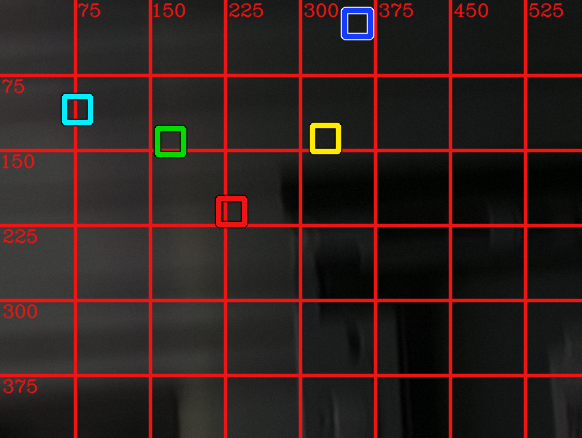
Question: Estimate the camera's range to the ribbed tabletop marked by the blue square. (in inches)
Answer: 15.4 inches.

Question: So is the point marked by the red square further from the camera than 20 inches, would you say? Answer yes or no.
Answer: No.

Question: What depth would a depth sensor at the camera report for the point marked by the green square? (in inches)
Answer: 15.4 inches.

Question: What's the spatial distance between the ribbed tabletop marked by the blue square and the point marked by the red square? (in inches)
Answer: 3.8 inches.

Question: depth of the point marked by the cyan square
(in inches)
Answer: 15.6 inches.

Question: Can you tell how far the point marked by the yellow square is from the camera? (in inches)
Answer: 15.1 inches.

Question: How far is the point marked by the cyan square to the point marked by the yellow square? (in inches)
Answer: 4.2 inches.

